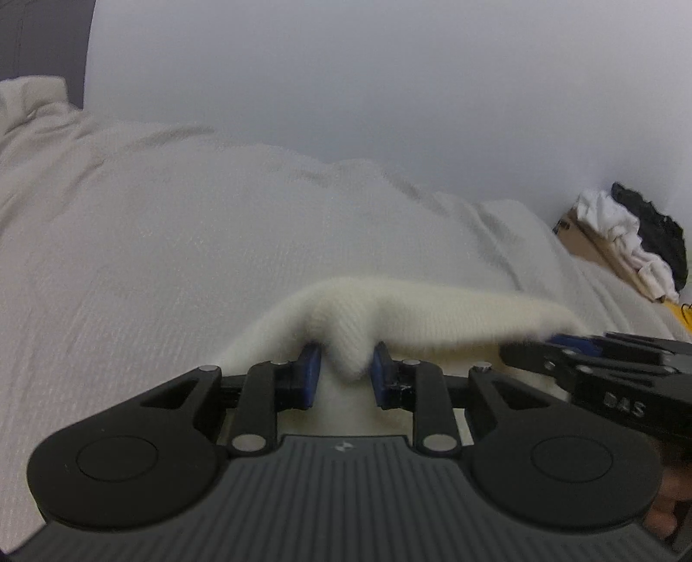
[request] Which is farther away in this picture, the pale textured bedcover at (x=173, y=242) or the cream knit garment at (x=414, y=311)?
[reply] The pale textured bedcover, by depth.
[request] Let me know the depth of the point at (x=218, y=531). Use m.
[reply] 0.036 meters, roughly.
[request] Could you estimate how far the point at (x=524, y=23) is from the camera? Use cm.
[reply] I'd say 52.4 centimeters.
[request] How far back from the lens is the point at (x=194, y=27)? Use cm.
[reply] Approximately 60.3 centimeters.
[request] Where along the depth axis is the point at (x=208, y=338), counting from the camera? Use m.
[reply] 0.165 meters or so.
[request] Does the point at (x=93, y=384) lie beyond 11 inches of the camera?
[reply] No
